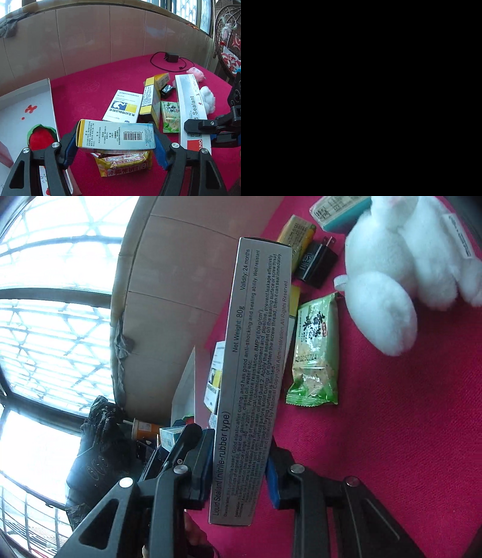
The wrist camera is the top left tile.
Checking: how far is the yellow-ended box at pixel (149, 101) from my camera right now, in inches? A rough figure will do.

Looks like 7in.

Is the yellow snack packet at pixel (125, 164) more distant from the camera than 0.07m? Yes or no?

yes

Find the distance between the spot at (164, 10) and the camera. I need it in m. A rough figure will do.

Its depth is about 0.50m.

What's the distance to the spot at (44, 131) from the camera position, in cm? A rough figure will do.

14cm or so.

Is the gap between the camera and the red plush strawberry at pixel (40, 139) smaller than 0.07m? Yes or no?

no

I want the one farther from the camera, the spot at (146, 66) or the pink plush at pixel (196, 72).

Probably the spot at (146, 66).

